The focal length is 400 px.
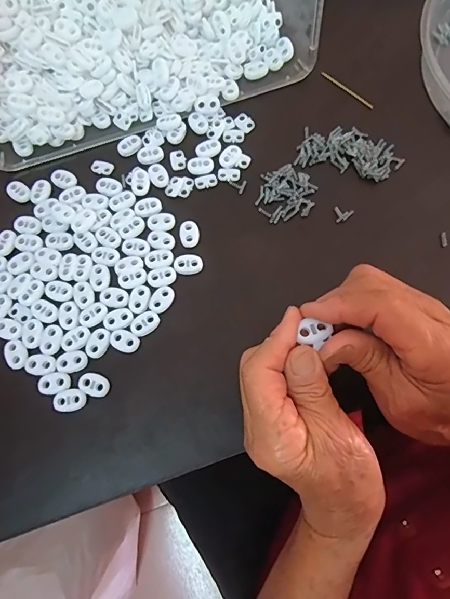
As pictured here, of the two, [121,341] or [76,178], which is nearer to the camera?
[121,341]

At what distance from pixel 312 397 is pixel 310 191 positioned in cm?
18.7

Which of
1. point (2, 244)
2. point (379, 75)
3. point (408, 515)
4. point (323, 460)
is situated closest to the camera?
point (323, 460)

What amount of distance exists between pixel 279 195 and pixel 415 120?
14.2 cm

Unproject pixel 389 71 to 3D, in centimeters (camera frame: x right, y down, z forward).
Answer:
(14.9, -20.7, 36.5)

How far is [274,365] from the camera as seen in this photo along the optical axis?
0.21 meters

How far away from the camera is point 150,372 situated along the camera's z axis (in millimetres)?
296

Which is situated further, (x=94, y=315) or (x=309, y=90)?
(x=309, y=90)

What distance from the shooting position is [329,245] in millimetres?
325

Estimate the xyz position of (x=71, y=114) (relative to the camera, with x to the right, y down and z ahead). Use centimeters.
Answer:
(-13.2, -15.9, 34.7)

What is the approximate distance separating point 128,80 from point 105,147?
0.06 meters

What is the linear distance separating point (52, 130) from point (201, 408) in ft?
0.86

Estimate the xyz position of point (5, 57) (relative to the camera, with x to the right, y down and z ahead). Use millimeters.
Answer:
(-186, -206, 343)

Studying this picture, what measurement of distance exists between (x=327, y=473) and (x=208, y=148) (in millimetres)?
271

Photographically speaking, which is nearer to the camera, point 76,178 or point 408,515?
point 408,515

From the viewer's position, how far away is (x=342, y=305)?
0.21 metres

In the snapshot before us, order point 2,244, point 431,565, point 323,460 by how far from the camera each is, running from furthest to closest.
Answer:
point 2,244, point 431,565, point 323,460

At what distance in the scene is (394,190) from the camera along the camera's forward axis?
0.34m

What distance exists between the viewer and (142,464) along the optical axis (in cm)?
27.7

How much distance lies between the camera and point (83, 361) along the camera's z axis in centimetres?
29.7

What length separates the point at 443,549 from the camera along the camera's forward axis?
25.0 centimetres

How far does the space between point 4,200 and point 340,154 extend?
288 mm

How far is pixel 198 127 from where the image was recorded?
357 millimetres
